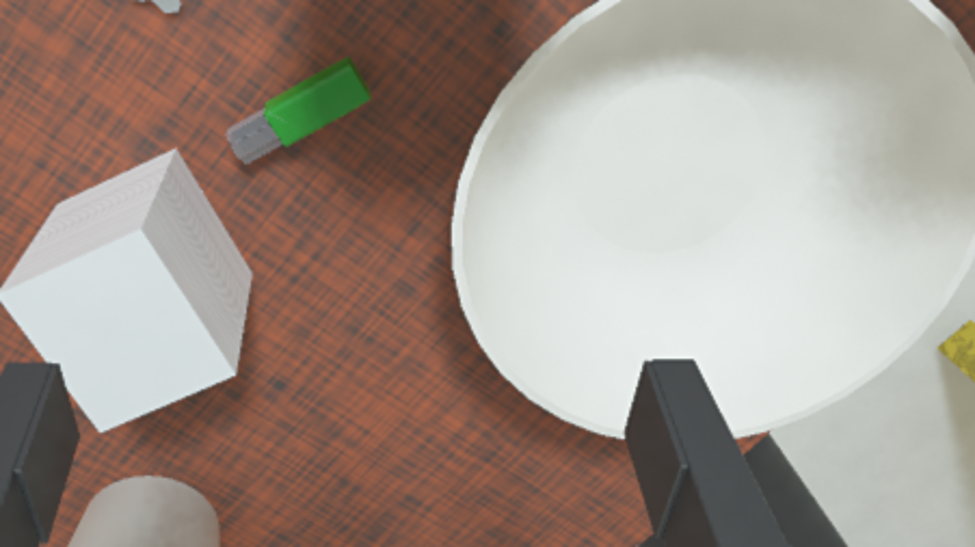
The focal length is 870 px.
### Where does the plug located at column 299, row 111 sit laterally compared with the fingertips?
Left: 1.7 centimeters.

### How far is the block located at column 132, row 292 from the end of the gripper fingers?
Roughly 11.6 centimeters.

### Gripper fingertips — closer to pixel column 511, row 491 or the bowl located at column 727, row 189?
The bowl located at column 727, row 189.

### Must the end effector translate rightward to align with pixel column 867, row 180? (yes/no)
Yes.

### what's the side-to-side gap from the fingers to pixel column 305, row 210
Left: 1.7 centimeters.

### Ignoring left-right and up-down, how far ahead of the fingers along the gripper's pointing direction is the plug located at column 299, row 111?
Roughly 13.6 centimeters.

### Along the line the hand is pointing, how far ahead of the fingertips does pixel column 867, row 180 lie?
Roughly 13.0 centimeters.

